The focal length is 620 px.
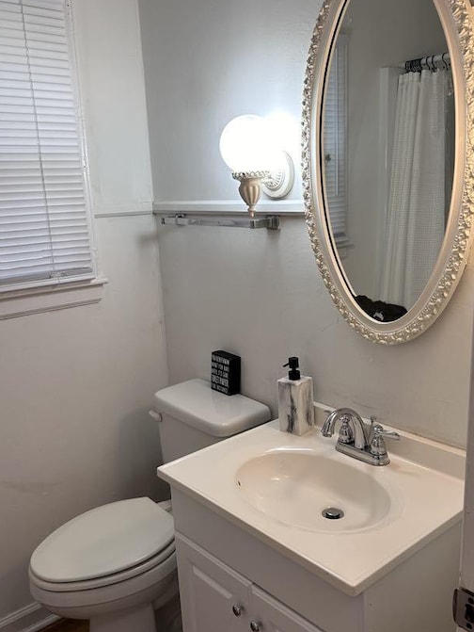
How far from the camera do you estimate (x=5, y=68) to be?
186 cm

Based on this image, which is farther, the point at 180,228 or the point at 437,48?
the point at 180,228

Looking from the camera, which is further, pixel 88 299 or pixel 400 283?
pixel 88 299

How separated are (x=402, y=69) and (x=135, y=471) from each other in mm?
1681

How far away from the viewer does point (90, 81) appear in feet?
6.73

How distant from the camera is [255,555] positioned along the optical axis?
1339mm

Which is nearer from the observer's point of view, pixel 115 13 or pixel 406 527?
pixel 406 527

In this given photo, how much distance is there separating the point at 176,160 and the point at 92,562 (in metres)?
1.29

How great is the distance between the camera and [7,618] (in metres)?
2.10

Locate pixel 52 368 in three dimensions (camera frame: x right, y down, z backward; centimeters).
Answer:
(-62, 18, -210)

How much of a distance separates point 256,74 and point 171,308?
901mm

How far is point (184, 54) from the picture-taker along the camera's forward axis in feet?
6.47

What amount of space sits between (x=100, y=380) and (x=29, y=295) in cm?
41

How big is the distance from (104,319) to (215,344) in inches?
16.1

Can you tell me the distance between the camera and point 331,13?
148 cm

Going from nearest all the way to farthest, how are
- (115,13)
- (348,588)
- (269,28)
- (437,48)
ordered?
(348,588), (437,48), (269,28), (115,13)

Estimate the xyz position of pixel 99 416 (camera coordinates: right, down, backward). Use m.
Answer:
(-0.50, 0.36, -2.23)

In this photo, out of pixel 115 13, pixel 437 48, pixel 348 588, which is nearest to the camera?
pixel 348 588

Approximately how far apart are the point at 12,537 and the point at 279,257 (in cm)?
130

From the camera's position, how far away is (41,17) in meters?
1.91

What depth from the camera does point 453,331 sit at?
1.37m

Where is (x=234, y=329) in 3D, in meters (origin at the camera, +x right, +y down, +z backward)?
(-0.01, 0.04, -2.02)

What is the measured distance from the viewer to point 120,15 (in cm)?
209
